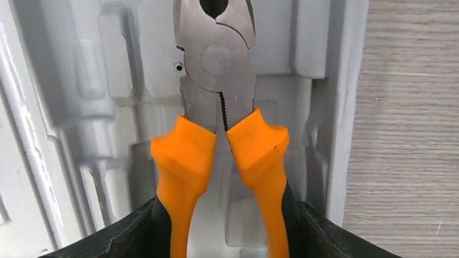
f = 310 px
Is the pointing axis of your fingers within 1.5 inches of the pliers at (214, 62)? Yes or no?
no
